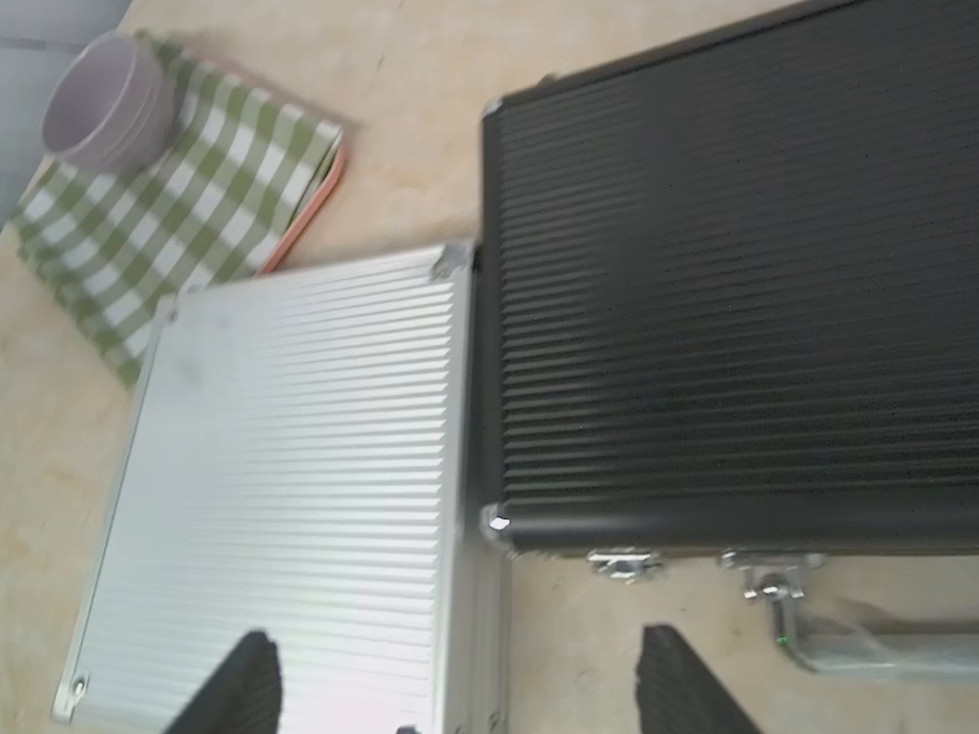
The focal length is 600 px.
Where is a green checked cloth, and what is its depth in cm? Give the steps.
Pixel: (184, 226)
Endpoints: (76, 326), (247, 85)
Size in the image = √((247 − 76)² + (326 − 85)²) = 296 px
Real size ≈ 21.7 cm
Distance from the camera = focal length × real size / size in the image = 600 × 21.7 / 296 = 44.0 cm
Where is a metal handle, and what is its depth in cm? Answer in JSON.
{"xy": [943, 655], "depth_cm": 19.9}
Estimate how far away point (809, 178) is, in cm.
21.7
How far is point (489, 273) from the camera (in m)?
0.263
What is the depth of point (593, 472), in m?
0.211
